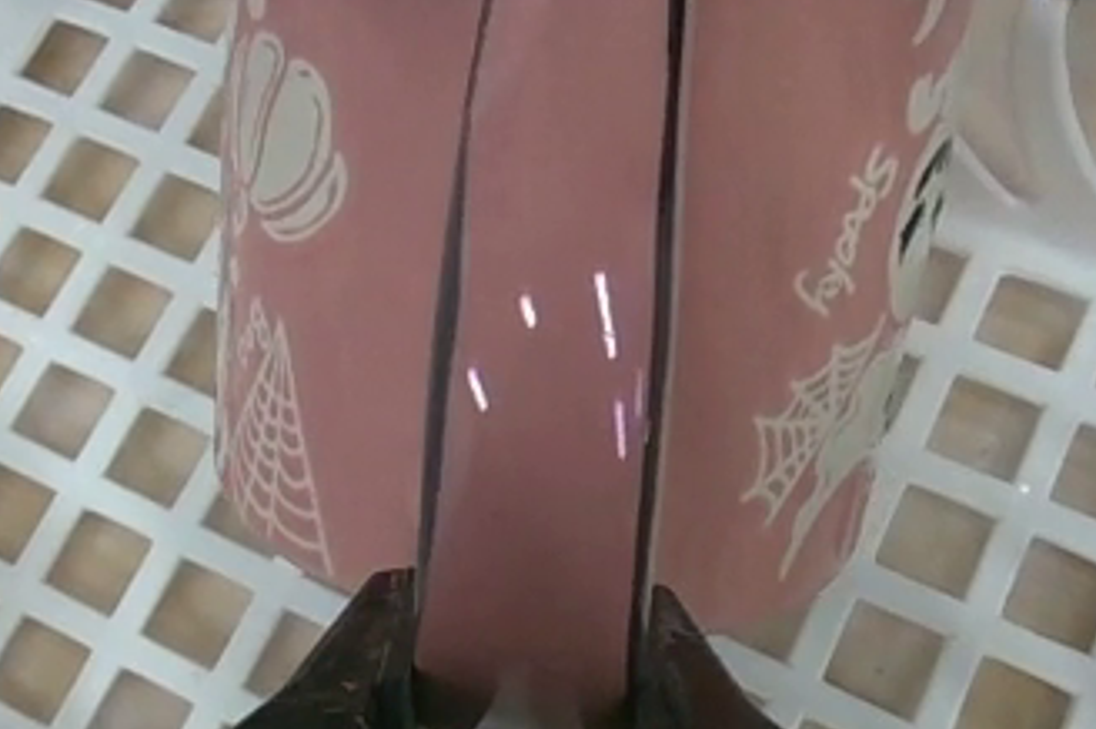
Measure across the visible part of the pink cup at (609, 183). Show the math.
True span ~ 7.0 cm
Edges: (227, 169), (938, 196)
Apparent span = sqrt((938 - 227)**2 + (196 - 169)**2) = 712 px
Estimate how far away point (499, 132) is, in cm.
10.7
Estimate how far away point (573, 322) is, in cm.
10.8
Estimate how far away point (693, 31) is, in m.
0.113
